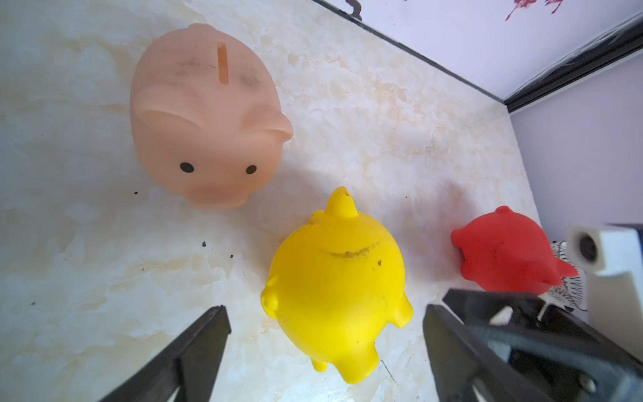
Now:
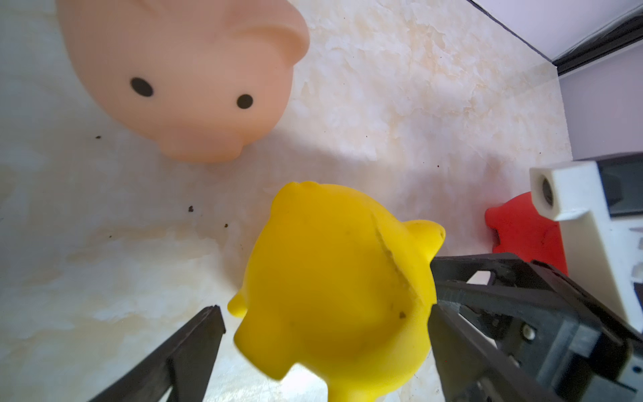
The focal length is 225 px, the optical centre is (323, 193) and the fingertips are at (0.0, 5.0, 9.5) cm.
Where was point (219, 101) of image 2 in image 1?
[235, 171]
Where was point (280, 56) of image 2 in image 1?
[274, 139]
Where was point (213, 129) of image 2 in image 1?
[227, 188]
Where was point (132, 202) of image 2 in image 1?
[159, 241]
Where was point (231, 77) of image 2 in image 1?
[243, 156]
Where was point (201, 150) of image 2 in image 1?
[218, 202]
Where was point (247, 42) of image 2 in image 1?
[252, 136]
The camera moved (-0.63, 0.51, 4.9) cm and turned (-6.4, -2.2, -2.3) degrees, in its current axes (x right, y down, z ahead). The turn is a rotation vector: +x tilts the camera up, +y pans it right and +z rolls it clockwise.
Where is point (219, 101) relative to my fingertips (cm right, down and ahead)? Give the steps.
In image 1: (235, 171)
Lens distortion: small
Corrected for the turn = (235, 171) rotated by (6.4, 2.2, 2.3) degrees = (245, 142)
Parallax in y = 142 - 101 = 41 px
Pixels from centre = 142 - 193 = -51 px
Depth = (focal length * move down - pixels from centre * move ahead) / parallax = (225 * 0.51 - (-51) * 4.9) / 41 = (114.75 - (-249.9)) / 41 = 364.65 / 41 = 8.9 cm
Right of the camera ≈ -4.1 cm
Down from the camera ≈ -3.4 cm
Offset = (right, down, depth) - fingertips = (-4.1, -3.4, 8.9) - (0.0, 5.0, 9.5) = (-4.1, -8.4, -0.6) cm
Between the fingers? no
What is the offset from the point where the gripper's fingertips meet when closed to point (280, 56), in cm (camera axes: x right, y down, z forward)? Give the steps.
In image 1: (274, 139)
Lens distortion: small
Corrected for the turn = (274, 139) rotated by (6.4, 2.2, 2.3) degrees = (284, 110)
Parallax in y = 110 - 56 = 54 px
Pixels from centre = 110 - 193 = -83 px
Depth = (focal length * move down - pixels from centre * move ahead) / parallax = (225 * 0.51 - (-83) * 4.9) / 54 = (114.75 - (-406.7)) / 54 = 521.45 / 54 = 9.7 cm
Right of the camera ≈ -1.9 cm
Down from the camera ≈ -5.5 cm
Offset = (right, down, depth) - fingertips = (-1.9, -5.5, 9.7) - (0.0, 5.0, 9.5) = (-1.9, -10.5, 0.2) cm
Between the fingers? no
